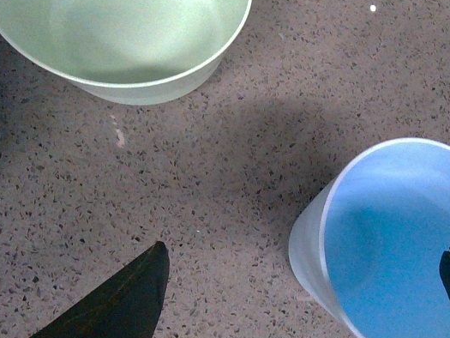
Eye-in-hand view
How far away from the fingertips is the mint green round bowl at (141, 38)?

16 cm

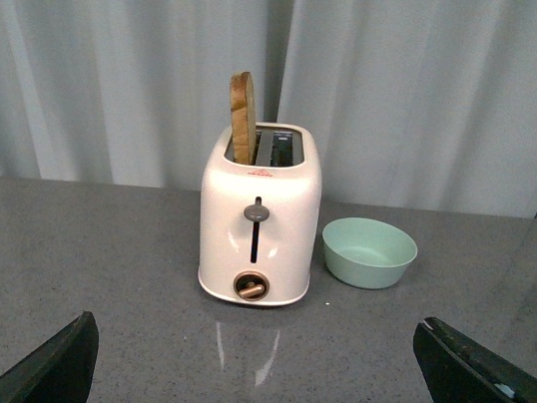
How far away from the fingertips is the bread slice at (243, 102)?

36 cm

